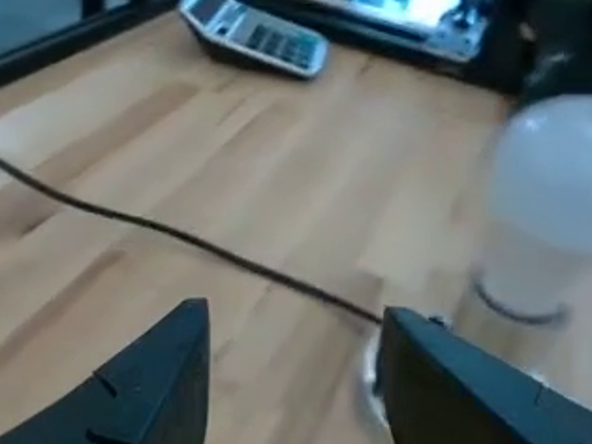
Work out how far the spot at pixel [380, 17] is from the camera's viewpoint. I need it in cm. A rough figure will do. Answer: 74 centimeters
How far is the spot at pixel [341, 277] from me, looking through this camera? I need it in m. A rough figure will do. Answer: 0.36 meters
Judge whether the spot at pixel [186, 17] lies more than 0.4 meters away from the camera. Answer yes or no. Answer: Yes
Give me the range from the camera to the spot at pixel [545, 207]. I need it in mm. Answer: 220 millimeters
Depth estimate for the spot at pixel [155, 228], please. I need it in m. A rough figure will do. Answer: 0.36 meters
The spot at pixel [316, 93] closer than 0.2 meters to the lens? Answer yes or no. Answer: No
